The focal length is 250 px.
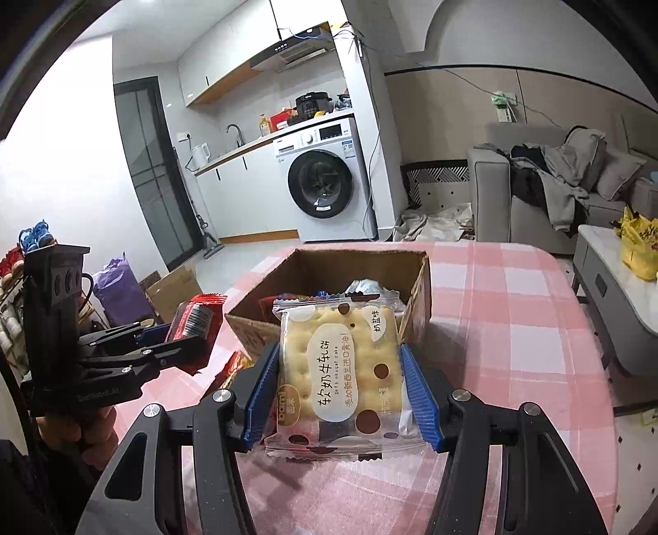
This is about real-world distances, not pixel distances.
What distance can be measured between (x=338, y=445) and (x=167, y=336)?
0.606ft

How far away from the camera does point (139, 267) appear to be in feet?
5.09

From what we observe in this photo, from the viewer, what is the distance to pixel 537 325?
309mm

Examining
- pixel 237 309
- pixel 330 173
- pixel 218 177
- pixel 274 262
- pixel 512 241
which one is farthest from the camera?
pixel 218 177

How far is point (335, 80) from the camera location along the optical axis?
2086 millimetres

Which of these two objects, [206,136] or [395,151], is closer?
[395,151]

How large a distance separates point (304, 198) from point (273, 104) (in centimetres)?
162.9

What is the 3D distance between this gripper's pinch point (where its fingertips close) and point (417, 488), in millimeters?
194

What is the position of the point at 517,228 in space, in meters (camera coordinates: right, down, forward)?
(1.094, -0.347, 1.241)

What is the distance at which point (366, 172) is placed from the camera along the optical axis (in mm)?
1783

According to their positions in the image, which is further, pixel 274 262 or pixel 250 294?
pixel 274 262

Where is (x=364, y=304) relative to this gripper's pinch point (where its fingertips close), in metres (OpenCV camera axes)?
(0.011, -0.026, 0.002)

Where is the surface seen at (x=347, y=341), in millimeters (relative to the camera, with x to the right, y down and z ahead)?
(3, 26, 116)

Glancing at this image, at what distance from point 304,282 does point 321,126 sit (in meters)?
1.74

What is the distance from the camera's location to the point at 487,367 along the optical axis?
28.5 centimetres

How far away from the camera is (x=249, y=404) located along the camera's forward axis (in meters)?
0.08

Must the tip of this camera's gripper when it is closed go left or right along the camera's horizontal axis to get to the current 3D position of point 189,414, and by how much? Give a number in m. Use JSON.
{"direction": "left", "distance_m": 0.055}

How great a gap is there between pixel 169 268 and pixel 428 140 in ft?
11.04

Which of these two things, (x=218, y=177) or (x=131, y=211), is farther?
(x=218, y=177)

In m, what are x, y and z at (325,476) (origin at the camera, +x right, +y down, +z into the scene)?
(-0.016, 0.213, 0.221)

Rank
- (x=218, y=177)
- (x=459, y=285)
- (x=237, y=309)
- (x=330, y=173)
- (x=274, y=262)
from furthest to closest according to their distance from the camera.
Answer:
(x=218, y=177) → (x=330, y=173) → (x=274, y=262) → (x=459, y=285) → (x=237, y=309)

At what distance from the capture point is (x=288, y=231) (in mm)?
2687

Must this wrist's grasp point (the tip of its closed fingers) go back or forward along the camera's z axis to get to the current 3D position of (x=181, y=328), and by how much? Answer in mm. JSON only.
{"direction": "forward", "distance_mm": 62}

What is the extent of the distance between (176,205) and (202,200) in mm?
399

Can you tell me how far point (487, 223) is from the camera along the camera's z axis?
1323 millimetres

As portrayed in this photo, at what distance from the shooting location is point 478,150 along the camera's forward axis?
5.457 ft

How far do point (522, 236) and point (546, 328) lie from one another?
130.3 cm
